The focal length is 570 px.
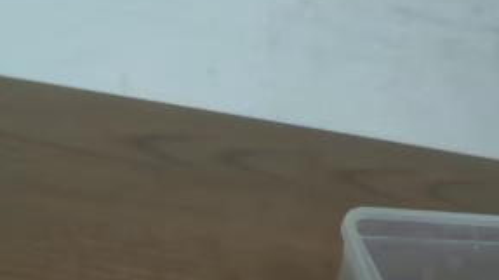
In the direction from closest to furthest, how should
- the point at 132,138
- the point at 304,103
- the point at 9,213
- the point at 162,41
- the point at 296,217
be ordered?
the point at 9,213
the point at 296,217
the point at 132,138
the point at 162,41
the point at 304,103

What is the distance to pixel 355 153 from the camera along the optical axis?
0.582 m

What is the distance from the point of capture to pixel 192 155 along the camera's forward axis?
20.27 inches

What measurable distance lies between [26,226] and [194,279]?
0.120 meters

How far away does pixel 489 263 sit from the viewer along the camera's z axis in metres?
0.324

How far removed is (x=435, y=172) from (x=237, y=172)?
8.63 inches

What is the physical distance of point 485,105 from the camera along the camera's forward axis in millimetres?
617

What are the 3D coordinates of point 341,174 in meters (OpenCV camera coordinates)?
(0.087, 0.034, 0.537)

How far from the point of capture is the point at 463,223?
303mm

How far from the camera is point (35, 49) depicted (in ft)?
1.884

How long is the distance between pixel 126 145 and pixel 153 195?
0.082 metres

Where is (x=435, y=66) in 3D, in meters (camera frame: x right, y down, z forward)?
(0.192, -0.074, 0.593)

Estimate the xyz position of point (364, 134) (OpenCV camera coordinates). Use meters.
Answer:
(0.126, -0.005, 0.627)

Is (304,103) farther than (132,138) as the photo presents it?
Yes

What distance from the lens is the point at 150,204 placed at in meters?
0.432

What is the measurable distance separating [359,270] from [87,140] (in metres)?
0.324

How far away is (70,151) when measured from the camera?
0.477m

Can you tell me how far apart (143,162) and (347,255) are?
0.849ft

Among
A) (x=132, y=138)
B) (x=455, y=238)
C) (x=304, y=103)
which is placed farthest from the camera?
(x=304, y=103)

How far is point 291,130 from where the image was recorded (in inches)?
23.78

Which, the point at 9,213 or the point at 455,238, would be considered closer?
the point at 455,238

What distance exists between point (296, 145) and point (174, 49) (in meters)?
0.154

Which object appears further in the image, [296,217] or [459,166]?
[459,166]
